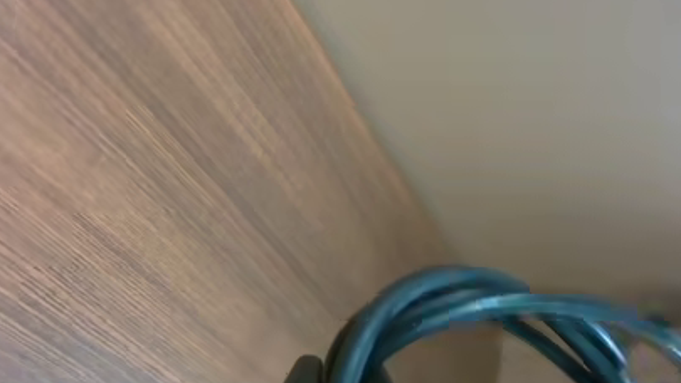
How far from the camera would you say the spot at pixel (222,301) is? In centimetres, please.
The camera is 43.8 centimetres from the spot at pixel (222,301).

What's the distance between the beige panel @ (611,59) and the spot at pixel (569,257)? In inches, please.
They're about 13.5 inches apart.

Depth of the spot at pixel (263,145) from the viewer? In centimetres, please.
It's 50.4 centimetres away.

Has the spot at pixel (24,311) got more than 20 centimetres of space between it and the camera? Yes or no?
Yes.

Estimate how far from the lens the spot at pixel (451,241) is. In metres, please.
Its depth is about 0.829 metres.

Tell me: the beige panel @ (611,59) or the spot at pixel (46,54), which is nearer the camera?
It's the spot at pixel (46,54).

